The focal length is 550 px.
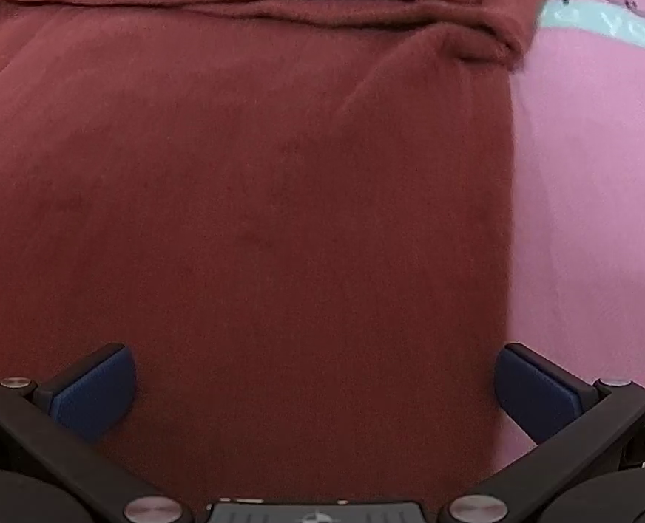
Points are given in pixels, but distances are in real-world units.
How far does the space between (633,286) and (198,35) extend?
255 millimetres

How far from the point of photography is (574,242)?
0.190 m

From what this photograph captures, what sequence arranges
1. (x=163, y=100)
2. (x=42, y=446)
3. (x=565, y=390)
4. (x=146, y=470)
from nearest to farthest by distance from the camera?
(x=42, y=446) < (x=565, y=390) < (x=146, y=470) < (x=163, y=100)

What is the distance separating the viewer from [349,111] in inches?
9.08

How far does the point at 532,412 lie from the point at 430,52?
0.189 m

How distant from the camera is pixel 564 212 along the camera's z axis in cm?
20.0

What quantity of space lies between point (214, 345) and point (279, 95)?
13.0cm

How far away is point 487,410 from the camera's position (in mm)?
149

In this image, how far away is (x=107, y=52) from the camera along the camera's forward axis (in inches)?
11.04

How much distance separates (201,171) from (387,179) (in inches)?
2.84

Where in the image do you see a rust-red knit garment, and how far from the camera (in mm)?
(228, 149), 220 mm

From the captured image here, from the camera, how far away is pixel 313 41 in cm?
27.8

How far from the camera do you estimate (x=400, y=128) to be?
22.4 centimetres

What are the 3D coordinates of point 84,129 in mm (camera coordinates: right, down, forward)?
(-109, -59, 233)

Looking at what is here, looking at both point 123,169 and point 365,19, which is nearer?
point 123,169

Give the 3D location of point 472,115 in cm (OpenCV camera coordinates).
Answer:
(6.6, -6.3, 23.1)

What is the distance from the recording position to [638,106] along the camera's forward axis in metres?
0.247

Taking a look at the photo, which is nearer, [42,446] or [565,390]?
[42,446]
